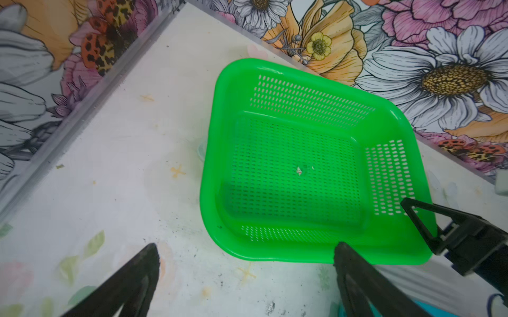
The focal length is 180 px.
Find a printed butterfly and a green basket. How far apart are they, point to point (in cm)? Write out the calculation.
Printed butterfly: pixel (103, 47), depth ≈ 31.6 cm
Green basket: pixel (314, 167), depth ≈ 36.7 cm
Gap in the image plane ≈ 44.4 cm
Depth gap = 36.7 - 31.6 = 5.1 cm
Distance = √(gap in the image plane² + depth gap²) = √(44.4² + 5.1²) = 44.7 cm
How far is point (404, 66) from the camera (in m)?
0.40
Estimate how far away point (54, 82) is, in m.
0.26
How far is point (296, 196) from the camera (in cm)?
33.7
